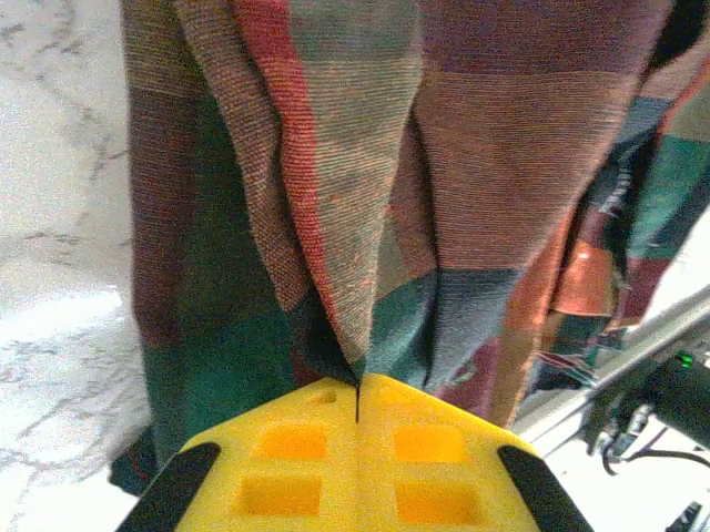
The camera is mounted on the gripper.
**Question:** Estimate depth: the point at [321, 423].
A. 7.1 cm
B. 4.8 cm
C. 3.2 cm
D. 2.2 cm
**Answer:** A. 7.1 cm

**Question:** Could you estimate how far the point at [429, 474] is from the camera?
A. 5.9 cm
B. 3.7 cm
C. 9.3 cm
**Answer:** A. 5.9 cm

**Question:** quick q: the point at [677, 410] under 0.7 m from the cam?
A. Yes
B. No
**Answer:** A. Yes

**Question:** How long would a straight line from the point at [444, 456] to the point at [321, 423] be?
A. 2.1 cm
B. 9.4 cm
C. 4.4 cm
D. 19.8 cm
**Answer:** A. 2.1 cm

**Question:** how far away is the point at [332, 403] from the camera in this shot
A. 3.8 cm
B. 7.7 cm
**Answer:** B. 7.7 cm

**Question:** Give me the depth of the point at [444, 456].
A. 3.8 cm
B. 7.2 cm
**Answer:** B. 7.2 cm

